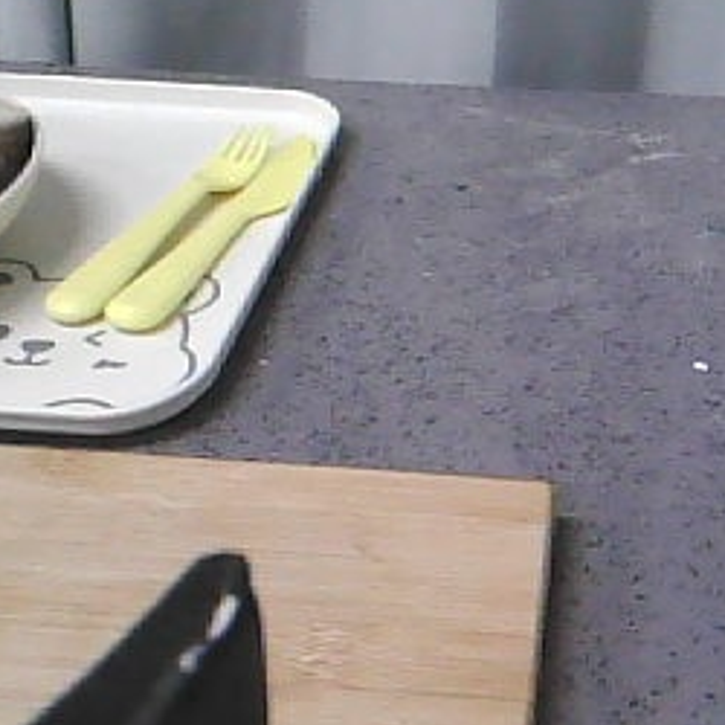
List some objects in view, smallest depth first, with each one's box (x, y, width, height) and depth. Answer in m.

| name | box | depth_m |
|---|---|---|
| yellow fork | [46, 128, 224, 197] | 0.522 |
| yellow knife | [104, 139, 215, 195] | 0.523 |

